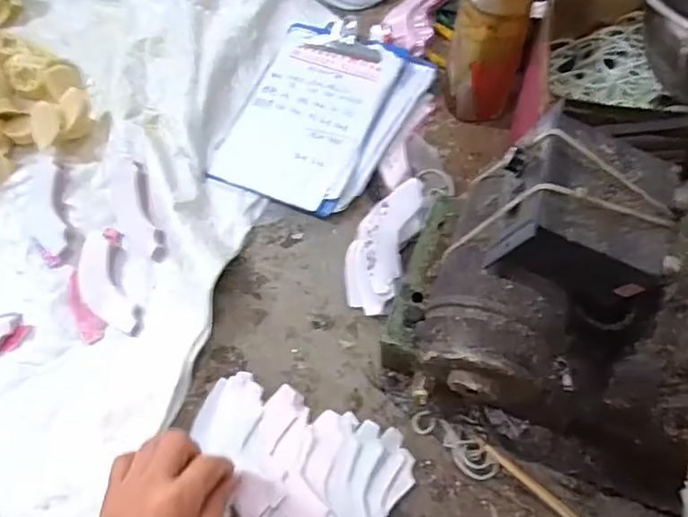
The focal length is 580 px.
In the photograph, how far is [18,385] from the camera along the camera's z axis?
20.44 inches

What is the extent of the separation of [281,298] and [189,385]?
114 millimetres

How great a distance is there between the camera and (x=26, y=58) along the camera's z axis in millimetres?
648

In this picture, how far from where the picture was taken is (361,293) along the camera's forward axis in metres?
0.529

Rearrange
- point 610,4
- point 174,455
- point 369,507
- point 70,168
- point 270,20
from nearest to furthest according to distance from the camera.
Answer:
point 174,455
point 369,507
point 610,4
point 70,168
point 270,20

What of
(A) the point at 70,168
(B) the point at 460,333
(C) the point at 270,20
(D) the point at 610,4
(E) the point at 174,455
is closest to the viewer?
(B) the point at 460,333

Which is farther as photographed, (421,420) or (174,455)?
(421,420)

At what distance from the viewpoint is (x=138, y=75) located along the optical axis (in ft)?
2.129

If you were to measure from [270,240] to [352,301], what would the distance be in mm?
106

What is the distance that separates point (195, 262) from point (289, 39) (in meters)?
0.304

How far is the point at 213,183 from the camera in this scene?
60.4cm

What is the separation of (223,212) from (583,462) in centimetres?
39.7

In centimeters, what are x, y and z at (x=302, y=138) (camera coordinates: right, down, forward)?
(-4.4, -12.7, 61.4)

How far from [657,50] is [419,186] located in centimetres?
22.1

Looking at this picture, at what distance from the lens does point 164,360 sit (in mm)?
514

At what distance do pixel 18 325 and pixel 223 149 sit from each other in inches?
10.43

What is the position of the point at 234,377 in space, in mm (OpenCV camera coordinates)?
(-98, 107, 517)

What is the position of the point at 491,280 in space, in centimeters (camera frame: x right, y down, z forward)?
(9.4, 1.4, 36.8)

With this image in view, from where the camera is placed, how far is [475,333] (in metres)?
0.358

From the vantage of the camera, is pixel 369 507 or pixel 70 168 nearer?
pixel 369 507

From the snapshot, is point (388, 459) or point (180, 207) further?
point (180, 207)

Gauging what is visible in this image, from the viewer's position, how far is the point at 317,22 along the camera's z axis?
685 millimetres

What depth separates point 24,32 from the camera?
0.696m
